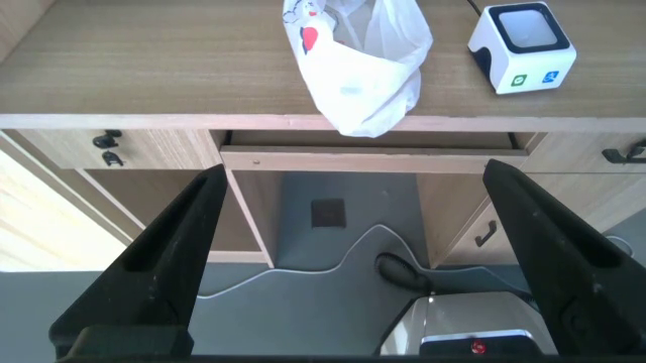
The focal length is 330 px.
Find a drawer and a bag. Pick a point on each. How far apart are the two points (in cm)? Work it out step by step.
Drawer: pixel (151, 149), depth ≈ 52.5 cm
Bag: pixel (359, 39), depth ≈ 52.0 cm
Offset in the image plane ≈ 37.1 cm
Depth offset = 52.5 − 52.0 = 0.5 cm
Distance = √(offset in the image plane² + depth offset²) = √(37.1² + 0.5²) = 37.1 cm
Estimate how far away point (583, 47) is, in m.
0.516
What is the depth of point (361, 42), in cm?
51.4
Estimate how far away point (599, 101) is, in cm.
45.2
